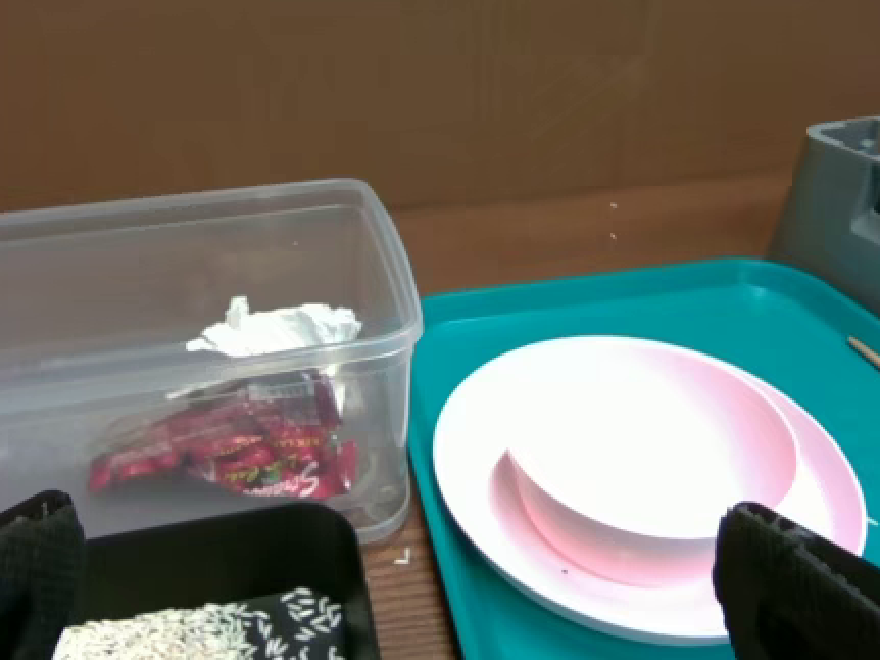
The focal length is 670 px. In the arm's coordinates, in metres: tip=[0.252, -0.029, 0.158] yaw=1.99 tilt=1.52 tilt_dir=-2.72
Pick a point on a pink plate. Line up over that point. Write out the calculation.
Pink plate: at (652, 616)
Going straight down, the gripper lands: below the image
Offset right in the image ≈ 0.091 m
Offset up in the image ≈ 0.091 m
Image right, in the arm's axes = (cos(yaw), sin(yaw)) = (cos(1.99), sin(1.99)) = (-0.407, 0.913)
Image up, in the arm's axes = (-sin(yaw), cos(yaw)) = (-0.913, -0.407)
Move = offset right * image right + offset up * image up = 0.091 * (-0.407, 0.913) + 0.091 * (-0.913, -0.407) = (-0.120, 0.046) m
Goal = tip + move = (0.252, -0.029) + (-0.120, 0.046) = (0.132, 0.017) m
Distance to move = sqrt((-0.120)^2 + 0.046^2) = 0.129 m
Lined up before moving (within 0.02 m)? 0.129 >= 0.02, so no
